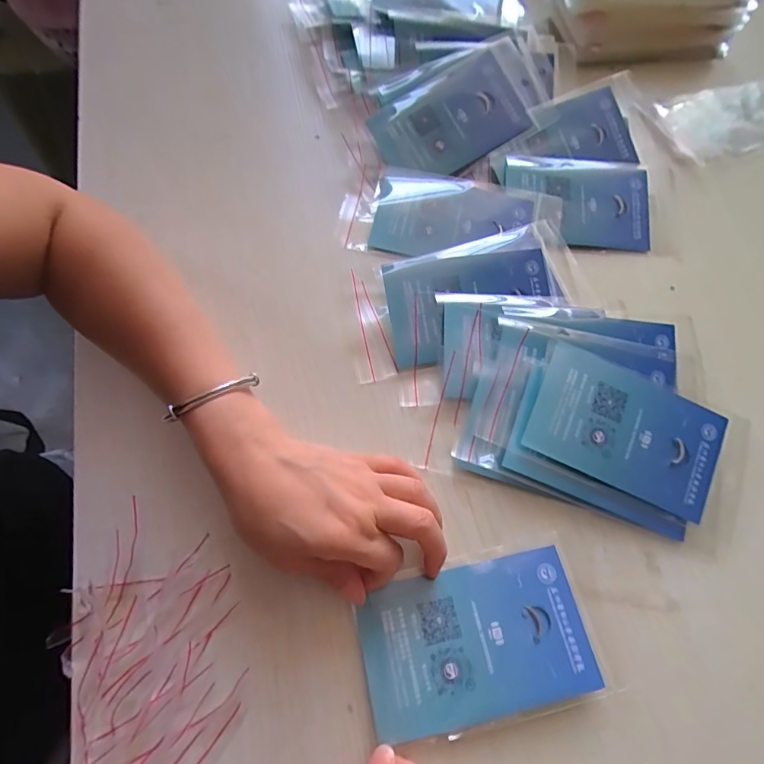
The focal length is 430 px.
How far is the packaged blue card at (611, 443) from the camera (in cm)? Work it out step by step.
Endpoints: (538, 392), (714, 471)
True size: about 13.7 cm
Size in the image = sqrt((714 - 538)^2 + (471 - 392)^2) = 193 px
Depth = focal length * true size / size in the image = 430 * 13.7 / 193 = 30.5 cm
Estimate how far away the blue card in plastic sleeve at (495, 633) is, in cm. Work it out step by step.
Endpoints: (365, 679), (585, 624)
True size: about 13.9 cm
Size in the image = sqrt((585 - 365)^2 + (679 - 624)^2) = 227 px
Depth = focal length * true size / size in the image = 430 * 13.9 / 227 = 26.3 cm
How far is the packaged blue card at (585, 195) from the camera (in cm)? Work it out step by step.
Endpoints: (503, 186), (649, 197)
True size: about 13.4 cm
Size in the image = sqrt((649 - 503)^2 + (197 - 186)^2) = 146 px
Depth = focal length * true size / size in the image = 430 * 13.4 / 146 = 39.5 cm
